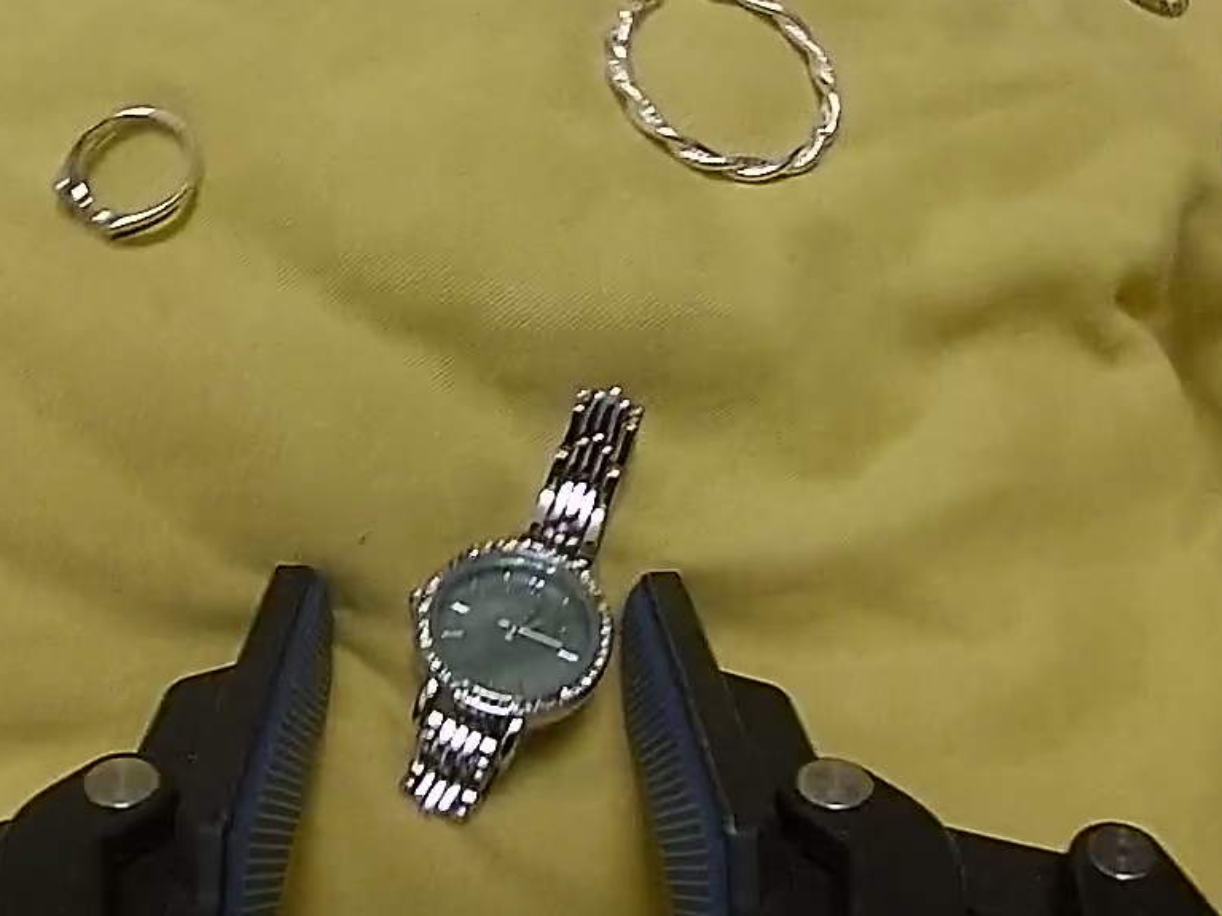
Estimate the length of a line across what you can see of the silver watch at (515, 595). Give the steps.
Physical size ≈ 2.1 cm
Endpoints: (463, 551), (606, 672)
Apparent size = √((606 − 463)² + (672 − 551)²) = 187 px
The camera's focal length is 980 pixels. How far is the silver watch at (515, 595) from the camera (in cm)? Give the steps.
Depth = focal length × physical size ÷ apparent size = 980 × 2.1 ÷ 187 = 11.0 cm
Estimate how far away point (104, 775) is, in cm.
7.3
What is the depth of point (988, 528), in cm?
12.0
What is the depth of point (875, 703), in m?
0.108
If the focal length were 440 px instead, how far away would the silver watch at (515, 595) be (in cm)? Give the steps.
Depth = focal length × physical size ÷ apparent size = 440 × 2.1 ÷ 187 = 4.9 cm
